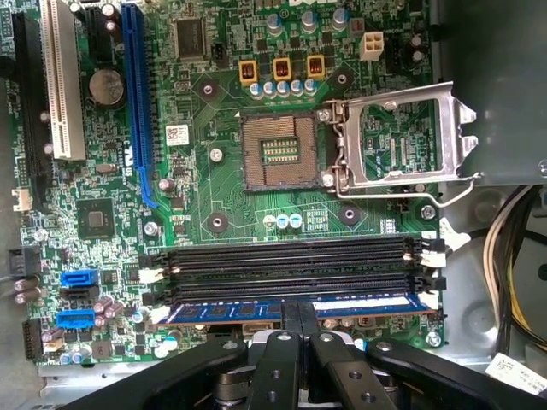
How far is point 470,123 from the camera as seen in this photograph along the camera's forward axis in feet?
0.530

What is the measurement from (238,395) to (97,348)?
137mm

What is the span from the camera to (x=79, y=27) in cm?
19.0

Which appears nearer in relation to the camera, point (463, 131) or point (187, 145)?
point (463, 131)

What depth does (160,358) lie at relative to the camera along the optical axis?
19.9 centimetres

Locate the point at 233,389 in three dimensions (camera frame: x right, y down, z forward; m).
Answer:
(-0.012, 0.055, 0.102)

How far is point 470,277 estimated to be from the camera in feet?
0.649

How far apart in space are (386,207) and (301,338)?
3.90 inches

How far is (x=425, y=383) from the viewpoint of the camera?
0.093 metres

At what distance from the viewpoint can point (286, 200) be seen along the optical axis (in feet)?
0.627

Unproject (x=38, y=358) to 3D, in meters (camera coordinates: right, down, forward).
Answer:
(-0.141, 0.090, 0.200)

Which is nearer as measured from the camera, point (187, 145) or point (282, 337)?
point (282, 337)

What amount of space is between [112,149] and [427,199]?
18.2cm

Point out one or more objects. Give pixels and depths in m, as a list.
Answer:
- motherboard (206, 206): 0.194 m
- ram (267, 310): 0.181 m

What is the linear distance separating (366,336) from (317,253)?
55mm

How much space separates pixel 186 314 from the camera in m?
0.180

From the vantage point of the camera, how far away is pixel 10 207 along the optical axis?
19.7 cm

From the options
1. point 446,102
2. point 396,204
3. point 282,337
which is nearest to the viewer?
point 282,337
